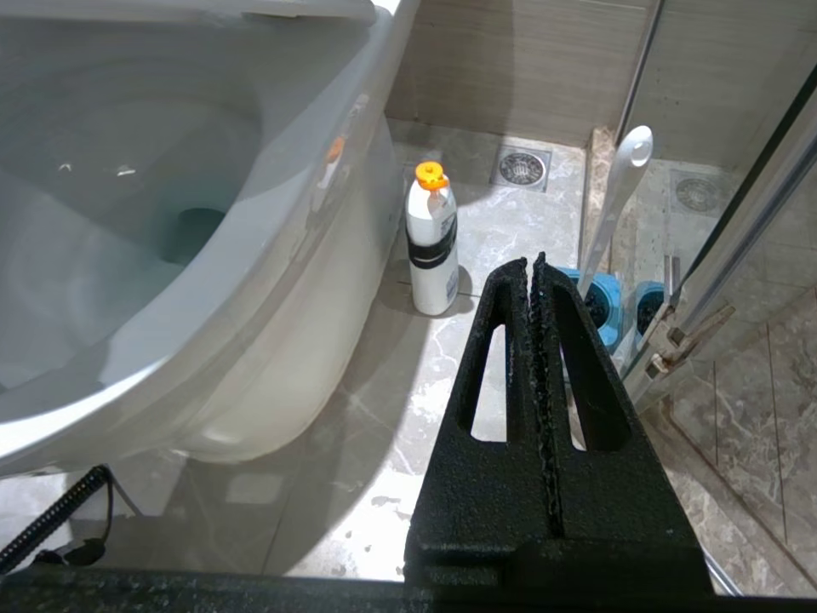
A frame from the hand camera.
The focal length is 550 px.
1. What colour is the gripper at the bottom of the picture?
Black
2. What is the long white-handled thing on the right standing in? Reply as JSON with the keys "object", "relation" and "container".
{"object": "long white handle", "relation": "in", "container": "blue holder"}
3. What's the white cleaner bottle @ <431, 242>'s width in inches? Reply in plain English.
The physical width of the white cleaner bottle @ <431, 242> comes out to 2.3 inches.
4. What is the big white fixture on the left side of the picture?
A toilet
